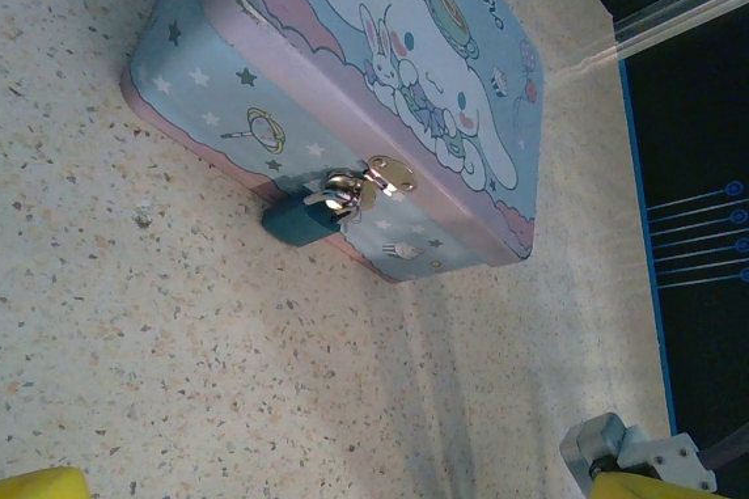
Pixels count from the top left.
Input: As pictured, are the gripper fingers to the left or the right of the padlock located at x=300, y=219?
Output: right
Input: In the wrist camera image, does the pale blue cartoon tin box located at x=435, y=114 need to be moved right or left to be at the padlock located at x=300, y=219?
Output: left
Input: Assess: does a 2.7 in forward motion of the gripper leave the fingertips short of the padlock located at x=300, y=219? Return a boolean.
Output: True
